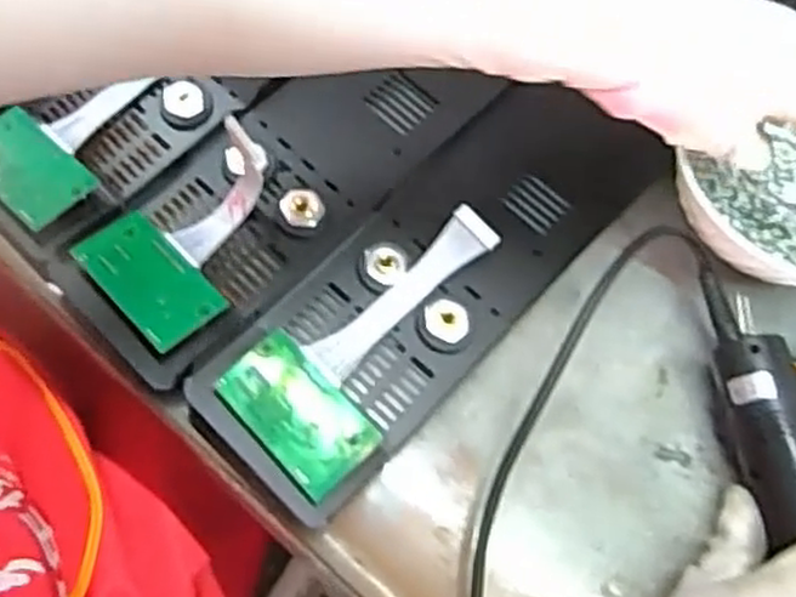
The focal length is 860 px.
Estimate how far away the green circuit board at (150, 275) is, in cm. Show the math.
Endpoints: (102, 228), (196, 333)
Physical span ≈ 7.2 cm
Span in pixels = √((196 − 102)² + (333 − 228)²) = 141 px
Distance = focal length × physical span ÷ span in pixels = 860 × 7.2 ÷ 141 = 43.9 cm
